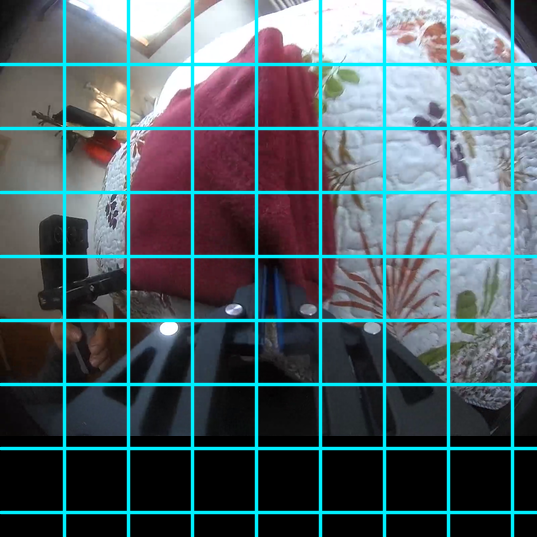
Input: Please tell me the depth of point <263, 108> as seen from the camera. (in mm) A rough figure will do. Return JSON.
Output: {"estimate_mm": 126}
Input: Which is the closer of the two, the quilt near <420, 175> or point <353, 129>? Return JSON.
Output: {"estimate": "quilt near <420, 175>"}
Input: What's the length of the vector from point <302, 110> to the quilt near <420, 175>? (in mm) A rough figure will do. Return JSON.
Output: {"estimate_mm": 110}
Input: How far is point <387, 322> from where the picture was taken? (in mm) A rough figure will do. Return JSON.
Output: {"estimate_mm": 132}
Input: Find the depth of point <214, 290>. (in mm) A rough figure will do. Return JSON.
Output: {"estimate_mm": 150}
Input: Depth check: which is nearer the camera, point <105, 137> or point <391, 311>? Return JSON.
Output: {"estimate": "point <391, 311>"}
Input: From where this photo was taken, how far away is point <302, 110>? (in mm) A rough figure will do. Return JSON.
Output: {"estimate_mm": 149}
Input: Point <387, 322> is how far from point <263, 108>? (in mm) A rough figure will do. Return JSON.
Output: {"estimate_mm": 186}
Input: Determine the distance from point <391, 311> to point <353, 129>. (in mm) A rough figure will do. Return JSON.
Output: {"estimate_mm": 154}
